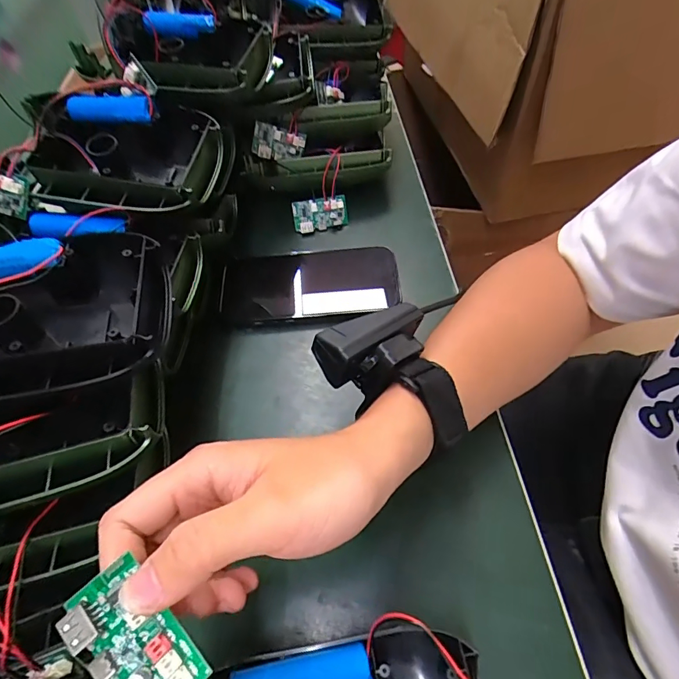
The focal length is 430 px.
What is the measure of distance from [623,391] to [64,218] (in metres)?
0.541

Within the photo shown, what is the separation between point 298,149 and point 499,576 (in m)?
0.409

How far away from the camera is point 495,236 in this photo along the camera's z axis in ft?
2.433

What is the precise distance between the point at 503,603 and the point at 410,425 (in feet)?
0.442

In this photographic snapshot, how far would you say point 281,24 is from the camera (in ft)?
1.479

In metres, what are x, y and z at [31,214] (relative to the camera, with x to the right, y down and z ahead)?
(-0.221, -0.090, 0.310)

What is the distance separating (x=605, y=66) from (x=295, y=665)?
2.332 feet

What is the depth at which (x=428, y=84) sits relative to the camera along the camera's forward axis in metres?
0.771

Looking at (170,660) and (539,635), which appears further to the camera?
(539,635)

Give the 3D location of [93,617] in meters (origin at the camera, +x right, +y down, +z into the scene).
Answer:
(-0.092, 0.104, 0.161)

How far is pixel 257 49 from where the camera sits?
0.376 meters

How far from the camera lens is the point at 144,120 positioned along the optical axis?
0.322m

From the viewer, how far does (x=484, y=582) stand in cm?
26.8

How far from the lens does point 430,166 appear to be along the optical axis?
1116mm

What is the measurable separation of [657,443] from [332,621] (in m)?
0.256

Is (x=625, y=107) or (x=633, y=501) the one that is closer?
(x=633, y=501)

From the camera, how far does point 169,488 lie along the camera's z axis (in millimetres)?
187

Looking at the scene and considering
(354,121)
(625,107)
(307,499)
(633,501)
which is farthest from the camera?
(625,107)

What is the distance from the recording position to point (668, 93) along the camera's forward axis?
1.957 feet

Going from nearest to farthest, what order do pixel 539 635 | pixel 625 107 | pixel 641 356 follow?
pixel 539 635 < pixel 641 356 < pixel 625 107

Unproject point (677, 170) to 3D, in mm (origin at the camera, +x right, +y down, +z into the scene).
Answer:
(205, -102, 261)

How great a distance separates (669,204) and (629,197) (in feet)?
0.115

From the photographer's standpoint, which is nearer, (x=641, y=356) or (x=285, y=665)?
(x=285, y=665)
